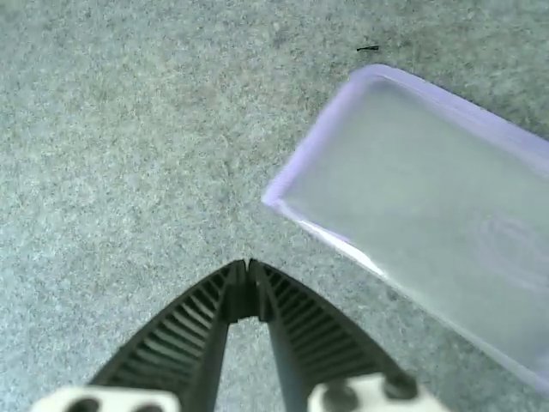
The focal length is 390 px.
Input: I'm trying to tell which is farther from the camera, the spot at [469, 63] or the spot at [220, 314].
Output: In terms of distance to the camera, between the spot at [469, 63] and the spot at [220, 314] the larger belongs to the spot at [469, 63].
Input: Give me the range from the camera to the spot at [429, 84]. Answer in mm.
Output: The range from the camera to the spot at [429, 84] is 224 mm.
Input: Depth of the spot at [476, 297] from the viewer in mm?
Output: The spot at [476, 297] is at a depth of 226 mm.
Input: Find the real distance, not the image one, between the spot at [220, 314] and the spot at [135, 190]. Answer in mm.
Output: The actual distance between the spot at [220, 314] and the spot at [135, 190] is close to 172 mm.
Input: Find the depth of the spot at [524, 106]. Answer in mm.
Output: The distance from the camera to the spot at [524, 106] is 223 mm.
Input: Does the spot at [409, 260] fall at a range of less than 500 mm from the camera? Yes or no?
Output: Yes.
Input: Estimate the camera's range to the spot at [135, 190]. Answer in mm.
Output: The depth at the spot at [135, 190] is 256 mm.
